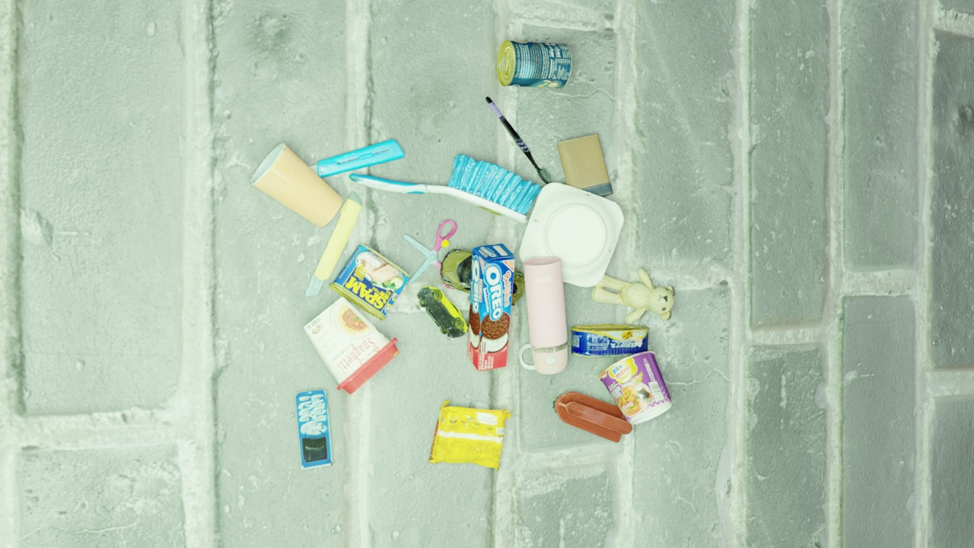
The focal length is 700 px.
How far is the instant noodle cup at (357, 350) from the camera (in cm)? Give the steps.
Opposite edges: (322, 311), (375, 373)
Actual size across the line of sight ~ 12.7 cm
Apparent size = sqrt((375 - 322)**2 + (373 - 311)**2) = 82 px
Distance = focal length * actual size / apparent size = 700 * 12.7 / 82 = 108.4 cm
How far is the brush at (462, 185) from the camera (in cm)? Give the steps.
Opposite edges: (350, 174), (528, 213)
Actual size across the line of sight ~ 30.2 cm
Apparent size = sqrt((528 - 350)**2 + (213 - 174)**2) = 182 px
Distance = focal length * actual size / apparent size = 700 * 30.2 / 182 = 116.2 cm
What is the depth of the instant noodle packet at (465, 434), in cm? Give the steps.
Opposite edges: (434, 431), (502, 442)
Actual size across the line of sight ~ 11.7 cm
Apparent size = sqrt((502 - 434)**2 + (442 - 431)**2) = 69 px
Distance = focal length * actual size / apparent size = 700 * 11.7 / 69 = 118.7 cm
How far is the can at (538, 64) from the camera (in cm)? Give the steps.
Opposite edges: (497, 62), (571, 66)
Actual size across the line of sight ~ 12.7 cm
Apparent size = sqrt((571 - 497)**2 + (66 - 62)**2) = 74 px
Distance = focal length * actual size / apparent size = 700 * 12.7 / 74 = 120.1 cm
